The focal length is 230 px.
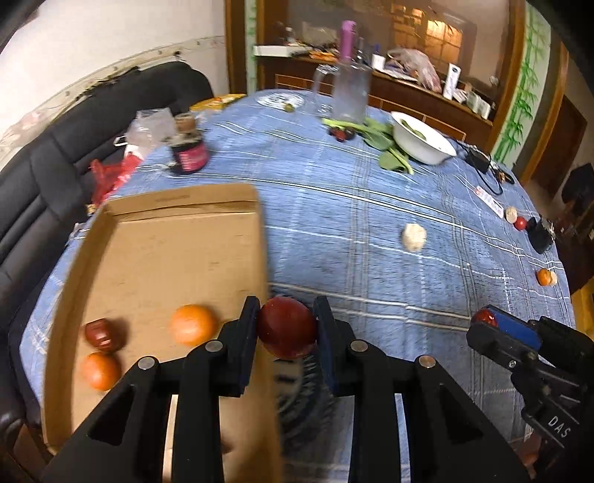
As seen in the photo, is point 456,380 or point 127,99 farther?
point 127,99

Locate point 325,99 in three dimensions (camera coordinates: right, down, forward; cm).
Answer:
(11.3, -40.7, 54.9)

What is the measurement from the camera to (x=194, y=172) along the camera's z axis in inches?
12.71

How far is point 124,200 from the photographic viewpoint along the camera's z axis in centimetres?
22.9

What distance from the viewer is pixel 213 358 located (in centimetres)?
7.2

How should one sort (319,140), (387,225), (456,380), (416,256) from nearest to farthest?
1. (456,380)
2. (416,256)
3. (387,225)
4. (319,140)

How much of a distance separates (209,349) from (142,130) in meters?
0.760

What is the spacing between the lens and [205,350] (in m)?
0.075

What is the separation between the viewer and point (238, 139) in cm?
37.9

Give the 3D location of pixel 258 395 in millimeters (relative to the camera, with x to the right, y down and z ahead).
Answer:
(-21, 115, 144)

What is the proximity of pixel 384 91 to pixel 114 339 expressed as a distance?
42.59 inches

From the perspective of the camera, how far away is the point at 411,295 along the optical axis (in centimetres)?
20.6

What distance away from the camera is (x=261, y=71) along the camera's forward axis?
102.5 cm

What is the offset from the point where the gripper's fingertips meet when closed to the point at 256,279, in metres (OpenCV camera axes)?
(-0.027, -0.001, 0.081)

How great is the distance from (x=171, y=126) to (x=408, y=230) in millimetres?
800

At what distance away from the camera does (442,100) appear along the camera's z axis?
0.622m

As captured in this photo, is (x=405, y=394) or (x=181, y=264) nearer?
(x=405, y=394)

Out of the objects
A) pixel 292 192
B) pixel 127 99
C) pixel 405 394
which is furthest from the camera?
pixel 127 99

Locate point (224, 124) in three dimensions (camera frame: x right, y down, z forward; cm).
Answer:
(-12.4, -24.2, 40.9)

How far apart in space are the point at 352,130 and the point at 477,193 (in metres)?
0.291

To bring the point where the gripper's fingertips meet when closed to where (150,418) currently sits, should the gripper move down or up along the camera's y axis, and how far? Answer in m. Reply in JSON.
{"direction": "down", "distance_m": 0.017}

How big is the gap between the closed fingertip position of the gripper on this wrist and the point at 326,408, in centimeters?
10.0

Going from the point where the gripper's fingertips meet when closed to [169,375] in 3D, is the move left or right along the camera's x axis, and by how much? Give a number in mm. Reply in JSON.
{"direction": "left", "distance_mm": 42}

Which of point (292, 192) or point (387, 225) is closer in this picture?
point (387, 225)

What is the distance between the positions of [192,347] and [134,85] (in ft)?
3.951

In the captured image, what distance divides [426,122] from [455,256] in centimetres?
80.8

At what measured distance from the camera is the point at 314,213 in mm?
273
